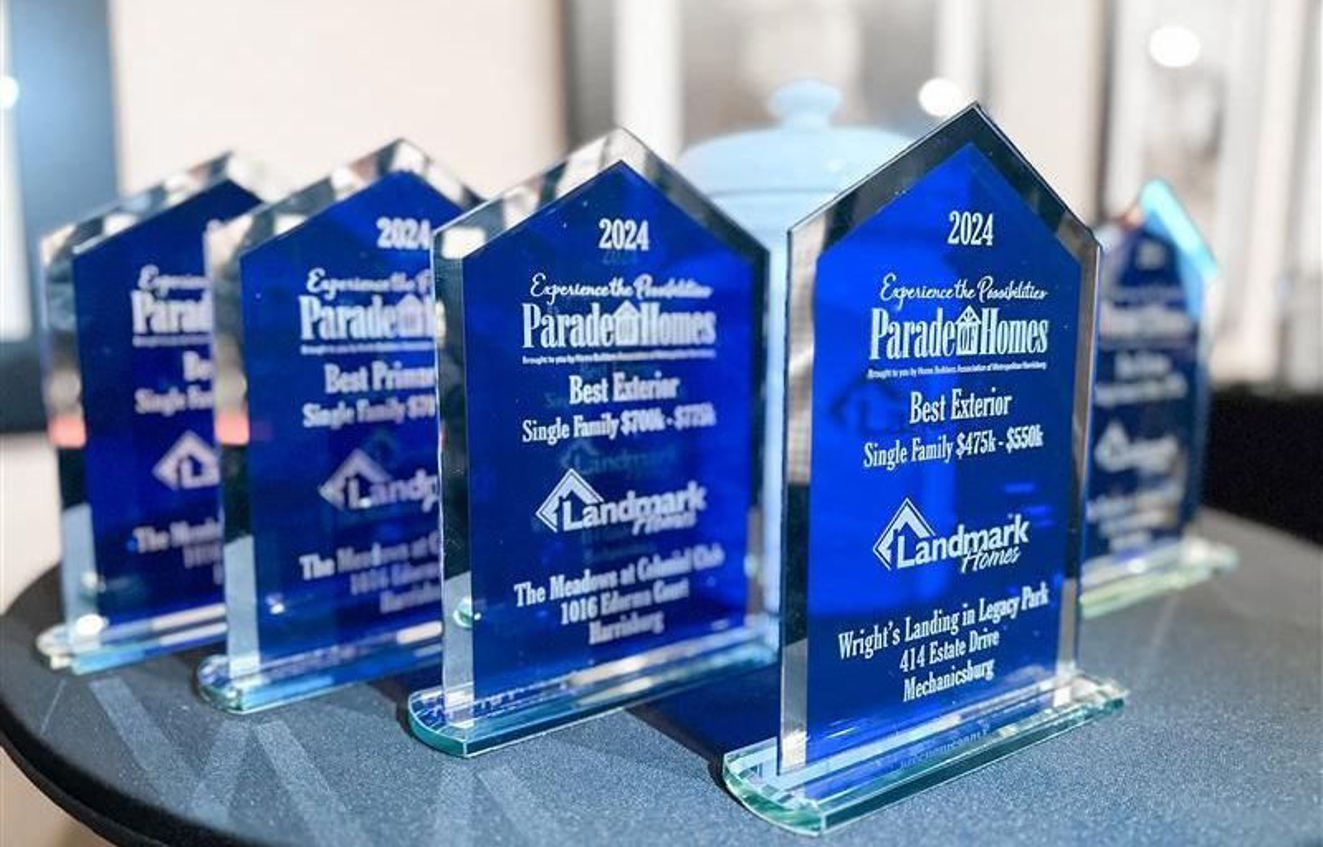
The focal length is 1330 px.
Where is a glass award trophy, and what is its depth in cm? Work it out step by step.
Pixel: (928, 483)
Edges: (888, 801), (973, 106)
Apparent span = √((973 − 888)² + (801 − 106)²) = 700 px
Physical span ≈ 19.8 cm
Distance = focal length × physical span ÷ apparent span = 1330 × 19.8 ÷ 700 = 37.6 cm
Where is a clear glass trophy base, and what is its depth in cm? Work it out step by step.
Pixel: (912, 756)
Edges: (743, 803), (1123, 693)
Apparent span = √((1123 − 743)² + (803 − 693)²) = 396 px
Physical span ≈ 10.8 cm
Distance = focal length × physical span ÷ apparent span = 1330 × 10.8 ÷ 396 = 36.3 cm
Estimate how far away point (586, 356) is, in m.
0.405
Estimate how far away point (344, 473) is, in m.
0.443
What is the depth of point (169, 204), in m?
0.469
